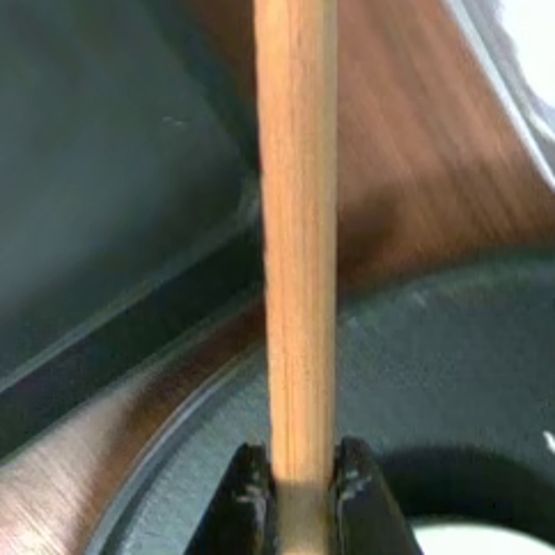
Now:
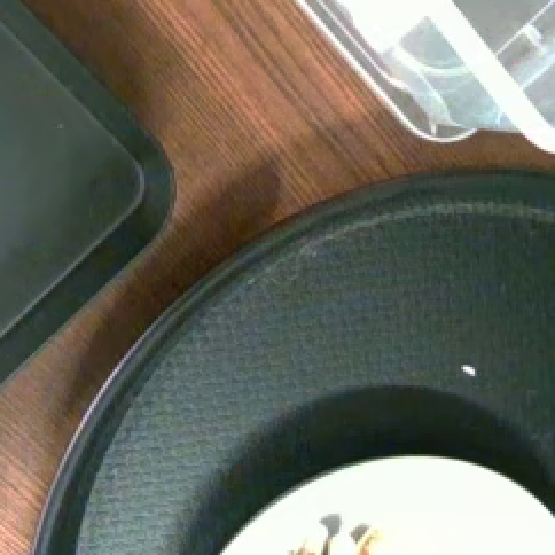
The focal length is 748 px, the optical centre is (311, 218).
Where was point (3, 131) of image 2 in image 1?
[112, 118]
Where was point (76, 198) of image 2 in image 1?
[179, 204]
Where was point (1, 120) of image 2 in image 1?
[112, 105]
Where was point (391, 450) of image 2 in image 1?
[454, 511]
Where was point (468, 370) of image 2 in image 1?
[548, 437]
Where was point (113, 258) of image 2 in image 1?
[208, 275]
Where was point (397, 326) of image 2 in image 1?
[489, 388]
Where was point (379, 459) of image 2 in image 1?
[445, 525]
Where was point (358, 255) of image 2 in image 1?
[466, 310]
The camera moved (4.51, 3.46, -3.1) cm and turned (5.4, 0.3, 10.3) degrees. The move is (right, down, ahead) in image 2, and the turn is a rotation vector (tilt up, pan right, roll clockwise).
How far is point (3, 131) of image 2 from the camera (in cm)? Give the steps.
Same point in image 1: (112, 118)
Lens distortion: small
Without the rotation = (112, 118) rotated by (-5.4, -0.3, -10.3) degrees = (101, 226)
Disparity in x = 101 - 3 = 98 px
Pixels from centre = 101 - 311 = -210 px
Depth = (focal length × move right - pixels from centre × move ahead) / disparity = (748 × 4.51 - (-210) × (-3.1)) / 98 = (3373.48 - 651) / 98 = 2722.48 / 98 = 27.8 cm
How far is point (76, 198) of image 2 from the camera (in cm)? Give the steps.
Same point in image 1: (179, 204)
Lens distortion: small
Without the rotation = (179, 204) rotated by (-5.4, -0.3, -10.3) degrees = (180, 299)
Disparity in x = 180 - 76 = 104 px
Pixels from centre = 180 - 311 = -131 px
Depth = (focal length × move right - pixels from centre × move ahead) / disparity = (748 × 4.51 - (-131) × (-3.1)) / 104 = (3373.48 - 406.1) / 104 = 2967.38 / 104 = 28.5 cm
